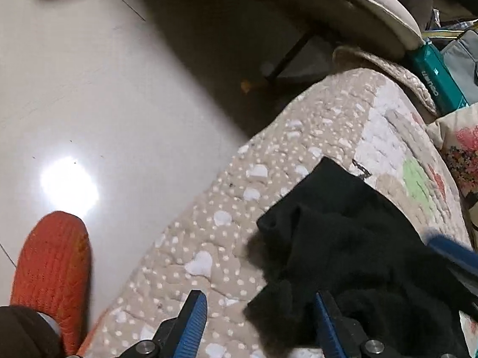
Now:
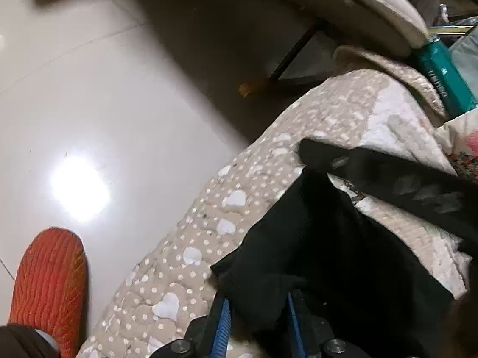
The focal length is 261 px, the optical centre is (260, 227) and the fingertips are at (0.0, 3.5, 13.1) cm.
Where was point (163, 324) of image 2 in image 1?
[196, 281]
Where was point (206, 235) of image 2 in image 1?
[234, 201]
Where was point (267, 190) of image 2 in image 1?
[286, 165]
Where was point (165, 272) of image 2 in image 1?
[196, 232]
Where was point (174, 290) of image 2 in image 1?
[206, 249]
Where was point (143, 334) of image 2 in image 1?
[175, 293]
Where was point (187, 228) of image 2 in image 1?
[215, 195]
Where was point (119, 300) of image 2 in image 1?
[149, 261]
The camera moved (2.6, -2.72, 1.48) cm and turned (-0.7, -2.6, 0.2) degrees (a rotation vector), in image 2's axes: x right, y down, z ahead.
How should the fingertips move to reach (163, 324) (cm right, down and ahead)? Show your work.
In image 1: (196, 281)
Lens distortion: too large to triangulate
Depth ≈ 14.0 cm
Right of the camera ≈ -5.8 cm
Down from the camera ≈ 5.7 cm
From the fingertips = (right, down, depth) - fingertips = (-5.8, 5.7, 14.0) - (0.0, 3.5, 13.1) = (-5.8, 2.2, 0.9) cm
If I closed now, would that point be between the fingertips? no
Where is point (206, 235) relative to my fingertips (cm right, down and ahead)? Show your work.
In image 1: (234, 201)
Lens distortion: small
Corrected for the turn = (234, 201) rotated by (0.7, 2.6, -0.2) degrees = (246, 198)
Parallax in x = 246 - 206 = 40 px
Pixels from centre = 246 - 260 = -14 px
Depth = (focal length × move right - pixels from centre × move ahead) / parallax = (261 × 2.6 - (-14) × 1.48) / 40 = (678.6 - (-20.72)) / 40 = 699.32 / 40 = 17.5 cm
Right of the camera = (x - centre x) × depth / focal length = (206 - 260) × 17.5 / 261 = -3.6 cm
Down from the camera = (y - centre y) × depth / focal length = (235 - 227) × 17.5 / 261 = 0.5 cm
From the fingertips = (right, down, depth) - fingertips = (-3.6, 0.5, 17.5) - (0.0, 3.5, 13.1) = (-3.6, -3.0, 4.4) cm
If I closed now, would that point be between the fingertips? no
